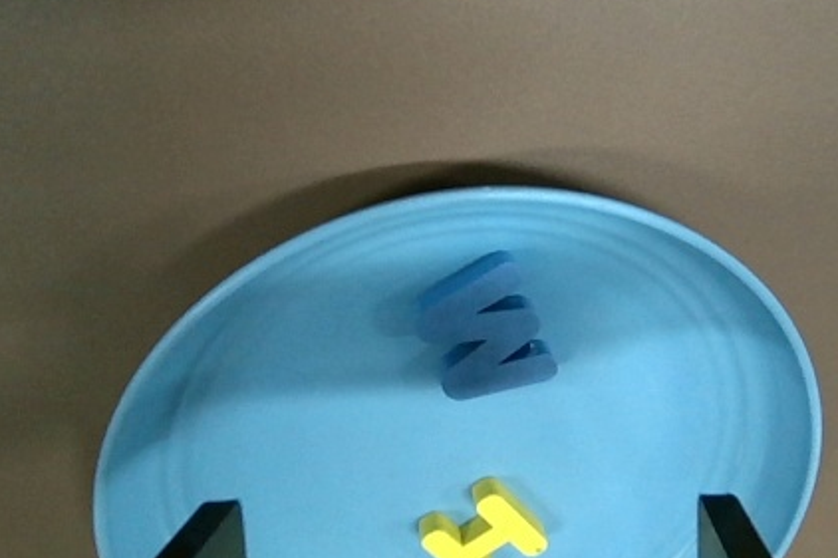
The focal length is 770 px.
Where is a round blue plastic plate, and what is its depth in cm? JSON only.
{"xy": [292, 402], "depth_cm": 20.6}
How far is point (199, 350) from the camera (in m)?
0.186
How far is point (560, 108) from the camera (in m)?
0.191
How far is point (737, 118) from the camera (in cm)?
20.1
